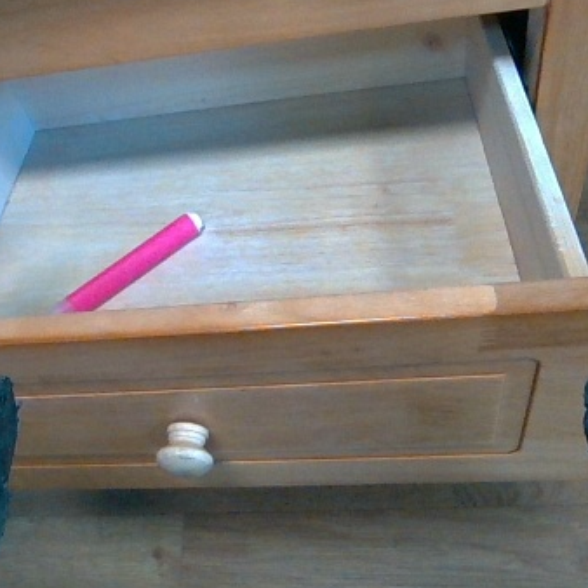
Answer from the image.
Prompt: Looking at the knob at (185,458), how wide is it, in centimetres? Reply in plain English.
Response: The width across the knob at (185,458) works out to 2.1 centimetres.

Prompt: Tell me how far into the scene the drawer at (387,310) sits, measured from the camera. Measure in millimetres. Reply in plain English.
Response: Along the camera's viewing axis, the drawer at (387,310) is 244 millimetres out.

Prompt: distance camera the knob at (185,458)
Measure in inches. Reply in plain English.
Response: Along the camera's viewing axis, the knob at (185,458) is 11.6 inches out.

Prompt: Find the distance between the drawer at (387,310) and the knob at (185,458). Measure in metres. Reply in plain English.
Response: The real-world distance between the drawer at (387,310) and the knob at (185,458) is approximately 0.112 metres.

